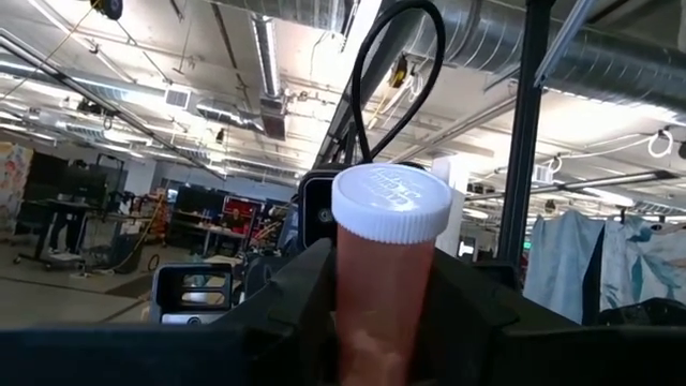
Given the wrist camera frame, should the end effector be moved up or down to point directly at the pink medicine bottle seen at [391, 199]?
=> up
